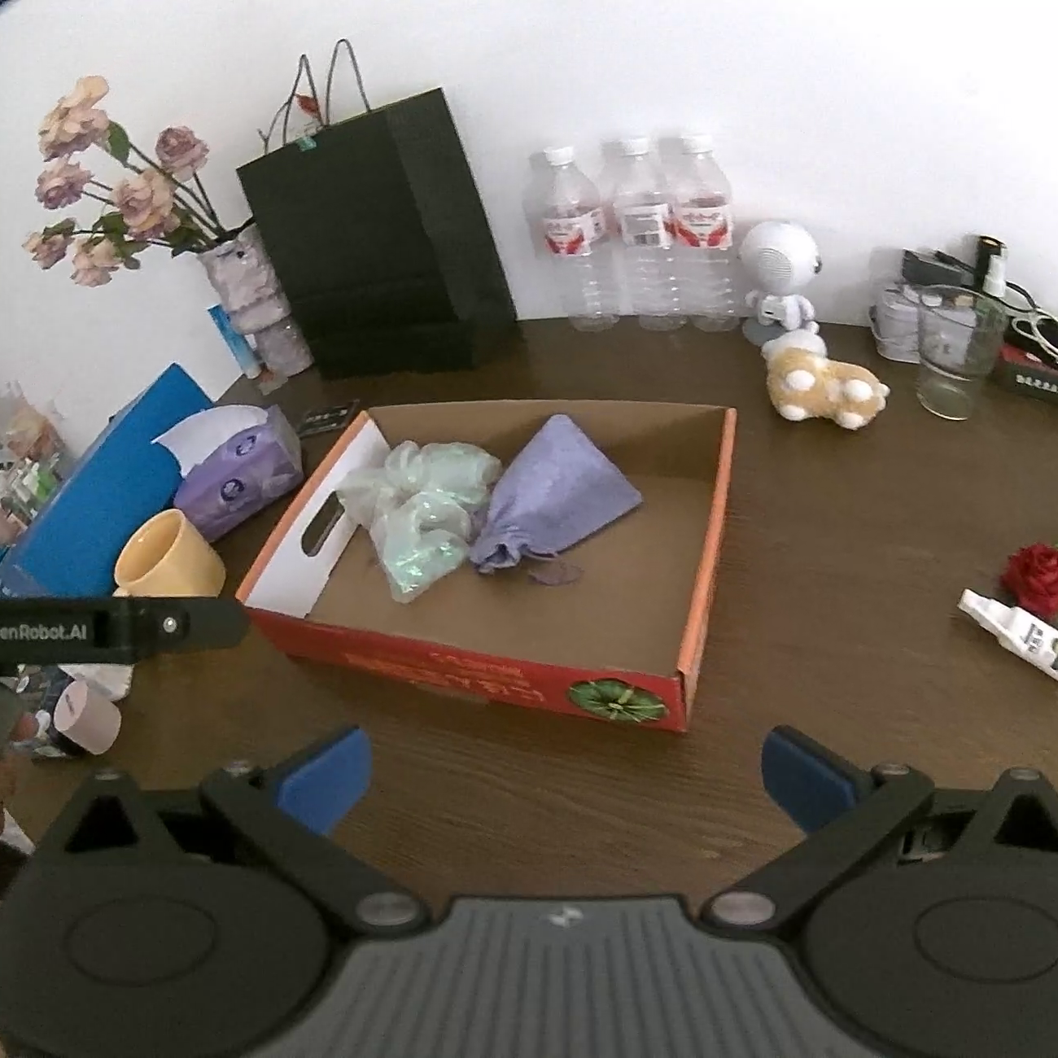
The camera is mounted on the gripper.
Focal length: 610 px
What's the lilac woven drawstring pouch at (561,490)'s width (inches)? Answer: I'd estimate 3.0 in.
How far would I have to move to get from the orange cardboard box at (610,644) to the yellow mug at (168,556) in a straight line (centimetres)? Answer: Approximately 40.1 cm.
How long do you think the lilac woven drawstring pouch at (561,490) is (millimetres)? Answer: Around 132 mm long.
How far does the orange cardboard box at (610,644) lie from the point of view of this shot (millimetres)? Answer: About 407 mm.
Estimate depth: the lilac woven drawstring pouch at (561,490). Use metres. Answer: I'd say 0.453 m.
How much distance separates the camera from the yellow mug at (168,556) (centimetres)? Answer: Around 46.3 cm.
